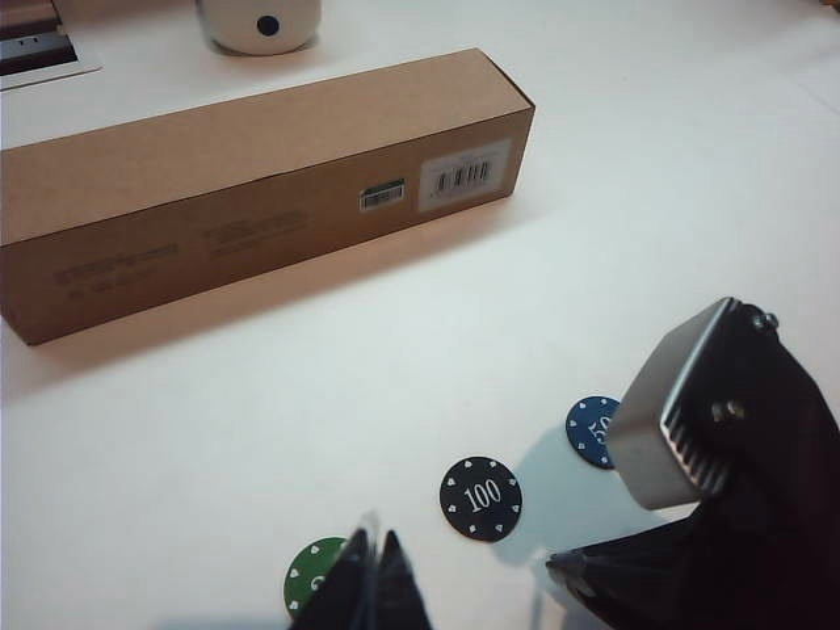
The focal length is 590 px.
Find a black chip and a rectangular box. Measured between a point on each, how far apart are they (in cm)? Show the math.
Black chip: at (481, 499), depth ≈ 27.8 cm
Rectangular box: at (248, 183), depth ≈ 29.0 cm
Difference in the image plane ≈ 18.7 cm
Depth difference = 29.0 − 27.8 = 1.2 cm
Total distance = √(difference in the image plane² + depth difference²) = √(18.7² + 1.2²) = 18.7 cm
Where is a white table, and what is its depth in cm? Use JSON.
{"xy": [683, 169], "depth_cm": 42.8}
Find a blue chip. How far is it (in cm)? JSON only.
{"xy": [591, 428], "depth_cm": 30.4}
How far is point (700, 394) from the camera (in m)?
0.149
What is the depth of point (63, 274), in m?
0.278
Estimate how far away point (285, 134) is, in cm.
31.1
